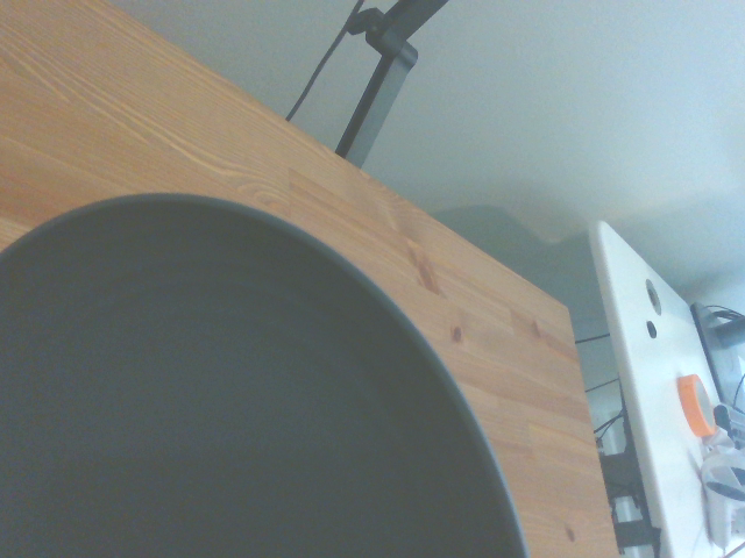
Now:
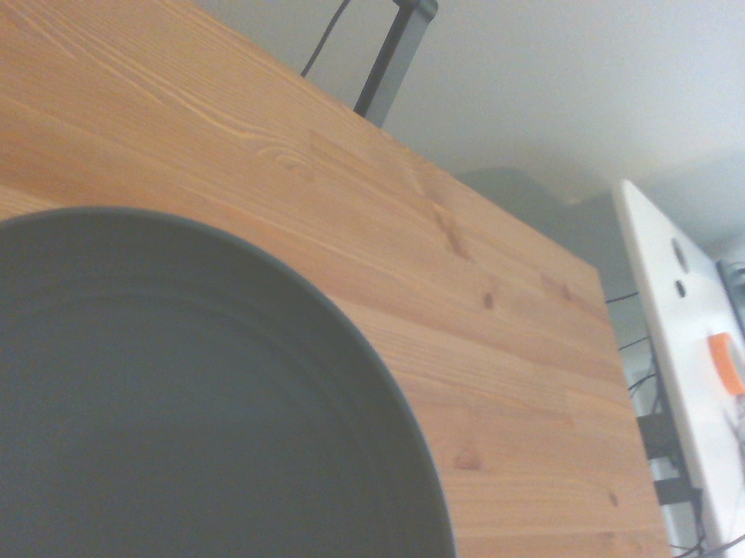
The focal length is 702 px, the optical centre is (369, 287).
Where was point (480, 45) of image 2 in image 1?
[464, 89]
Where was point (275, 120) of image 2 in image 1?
[256, 159]
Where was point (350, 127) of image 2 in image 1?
[330, 166]
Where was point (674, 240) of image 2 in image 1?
[648, 281]
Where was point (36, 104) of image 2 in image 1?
[29, 141]
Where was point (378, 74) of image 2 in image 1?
[361, 116]
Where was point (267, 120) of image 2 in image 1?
[248, 159]
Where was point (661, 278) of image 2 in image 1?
[633, 318]
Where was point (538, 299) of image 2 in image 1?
[506, 335]
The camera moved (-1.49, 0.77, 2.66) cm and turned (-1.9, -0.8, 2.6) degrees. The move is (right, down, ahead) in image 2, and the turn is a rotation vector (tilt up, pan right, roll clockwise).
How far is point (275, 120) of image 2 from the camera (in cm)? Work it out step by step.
Same point in image 1: (256, 159)
Lens distortion: small
Without the rotation = (256, 159) rotated by (1.9, 0.8, -2.6) degrees = (259, 140)
Parallax in y = 140 - 120 = 20 px
Pixels from centre = 140 - 287 = -147 px
Depth = (focal length * move down - pixels from centre * move ahead) / parallax = (702 * 0.77 - (-147) * 2.66) / 20 = (540.54 - (-391.02)) / 20 = 931.56 / 20 = 46.6 cm
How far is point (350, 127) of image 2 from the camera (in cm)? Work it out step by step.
Same point in image 1: (330, 166)
Lens distortion: small
Without the rotation = (330, 166) rotated by (1.9, 0.8, -2.6) degrees = (334, 144)
Parallax in y = 144 - 127 = 17 px
Pixels from centre = 144 - 287 = -143 px
Depth = (focal length * move down - pixels from centre * move ahead) / parallax = (702 * 0.77 - (-143) * 2.66) / 17 = (540.54 - (-380.38)) / 17 = 920.92 / 17 = 54.2 cm
